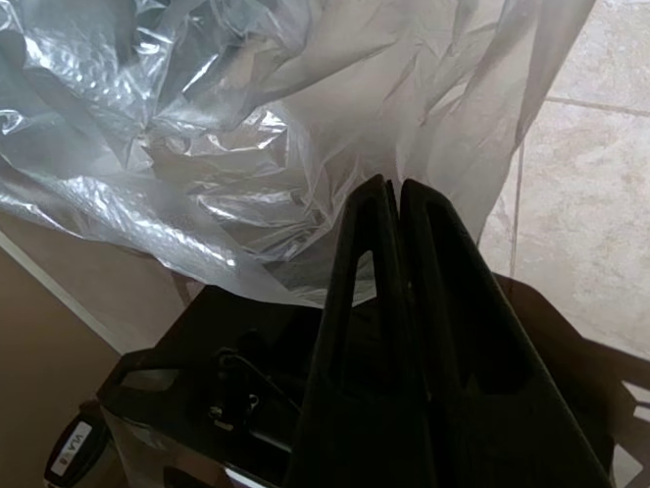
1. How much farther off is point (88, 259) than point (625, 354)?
Roughly 436 millimetres.
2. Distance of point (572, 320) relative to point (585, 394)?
Roughly 128 millimetres.
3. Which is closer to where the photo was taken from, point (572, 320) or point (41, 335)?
Point (572, 320).
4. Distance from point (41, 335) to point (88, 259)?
Roughly 280 millimetres.
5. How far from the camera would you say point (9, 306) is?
Roughly 1129 millimetres.
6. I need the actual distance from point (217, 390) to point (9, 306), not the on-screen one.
Roughly 803 millimetres.
